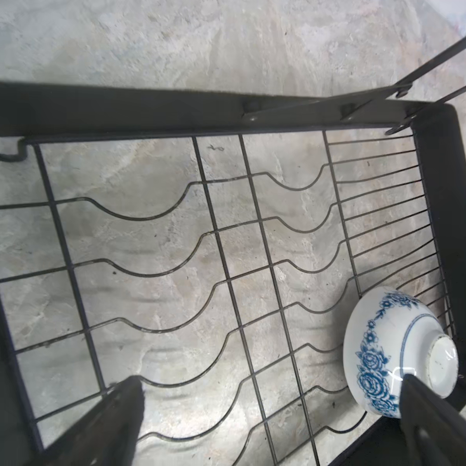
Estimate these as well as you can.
1. Camera view: the blue-and-white bowl at (388, 346) left or right of the gripper?
Options: left | right
right
2. Tell me how much farther the gripper must advance to line up with the blue-and-white bowl at (388, 346).
Options: 3.9 inches | 2.6 inches | 5.6 inches
3.9 inches
